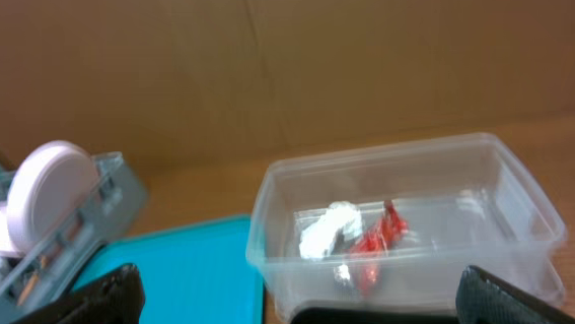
Input: I need to know which is nearer the camera, point 349,49 or point 219,280. Answer in a sentence.
Output: Between point 219,280 and point 349,49, the nearer to the camera turns out to be point 219,280.
Input: Estimate the distance from the camera to point 159,309. A rough figure will do. Tell me briefly.
Output: Along the camera's viewing axis, point 159,309 is 0.46 meters out.
Input: Give the depth of point 71,183 relative to the camera. A rough figure will do. Tell me briefly.
Output: Along the camera's viewing axis, point 71,183 is 0.54 meters out.
Input: Tell me the distance from the camera to point 462,18. A rough figure will do. Tell me briefly.
Output: Point 462,18 appears at a camera distance of 0.54 meters.
